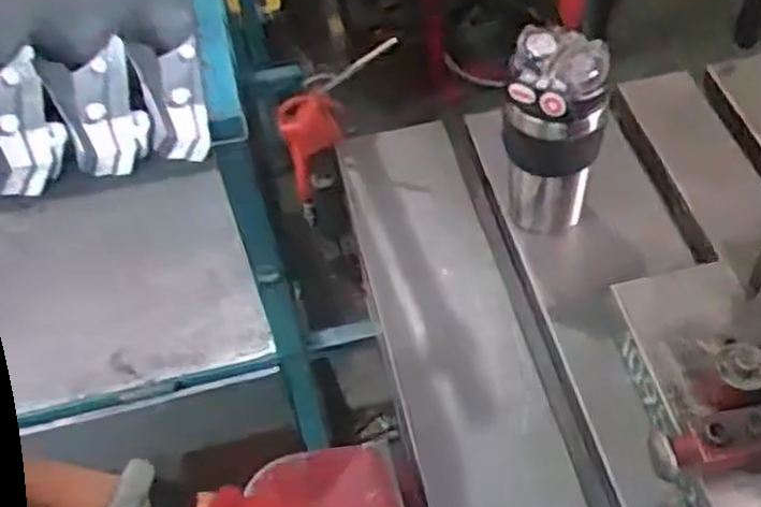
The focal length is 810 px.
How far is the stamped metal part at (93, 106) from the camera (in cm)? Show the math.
Edge pixels: (91, 58), (129, 174)
Actual size ~ 19.4 cm
Apparent size = sqrt((129 - 91)**2 + (174 - 58)**2) = 122 px
Distance = focal length * actual size / apparent size = 810 * 19.4 / 122 = 128.8 cm
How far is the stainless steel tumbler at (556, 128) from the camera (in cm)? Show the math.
Edge pixels: (565, 27), (538, 232)
Actual size ~ 17.2 cm
Apparent size = sqrt((565 - 538)**2 + (232 - 27)**2) = 207 px
Distance = focal length * actual size / apparent size = 810 * 17.2 / 207 = 67.3 cm
